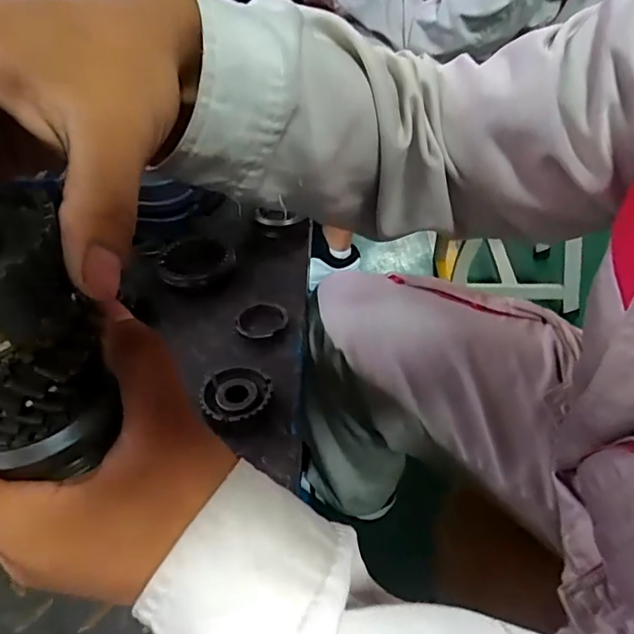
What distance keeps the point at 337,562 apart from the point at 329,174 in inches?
8.56

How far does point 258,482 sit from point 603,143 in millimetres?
268

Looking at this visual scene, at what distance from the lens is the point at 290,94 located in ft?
0.865

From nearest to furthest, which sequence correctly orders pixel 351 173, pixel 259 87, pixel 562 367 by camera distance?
1. pixel 259 87
2. pixel 351 173
3. pixel 562 367

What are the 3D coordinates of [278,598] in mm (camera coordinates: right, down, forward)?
(-13, 96, 181)

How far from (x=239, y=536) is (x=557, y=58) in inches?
11.72

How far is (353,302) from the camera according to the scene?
53.3cm

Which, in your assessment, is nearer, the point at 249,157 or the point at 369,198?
the point at 249,157

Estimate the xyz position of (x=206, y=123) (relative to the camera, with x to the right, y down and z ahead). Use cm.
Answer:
(-5.0, -8.7, 23.9)

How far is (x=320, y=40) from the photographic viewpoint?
0.311 meters

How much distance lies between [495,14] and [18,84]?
3.192 ft

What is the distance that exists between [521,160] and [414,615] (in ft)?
0.837

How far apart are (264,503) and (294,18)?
232 millimetres

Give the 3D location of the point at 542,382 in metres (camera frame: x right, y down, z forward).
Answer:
(0.225, 0.065, 0.529)

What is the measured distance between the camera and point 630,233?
0.997ft

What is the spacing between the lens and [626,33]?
0.907ft

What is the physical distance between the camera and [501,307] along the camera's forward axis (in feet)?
1.855

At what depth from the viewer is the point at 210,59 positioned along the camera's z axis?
22.3 cm

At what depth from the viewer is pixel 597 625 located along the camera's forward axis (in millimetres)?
358

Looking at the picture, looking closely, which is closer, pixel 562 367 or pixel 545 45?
pixel 545 45

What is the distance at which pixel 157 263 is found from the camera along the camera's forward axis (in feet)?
1.855

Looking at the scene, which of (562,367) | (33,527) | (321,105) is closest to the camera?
(33,527)

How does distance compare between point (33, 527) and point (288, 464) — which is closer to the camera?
point (33, 527)
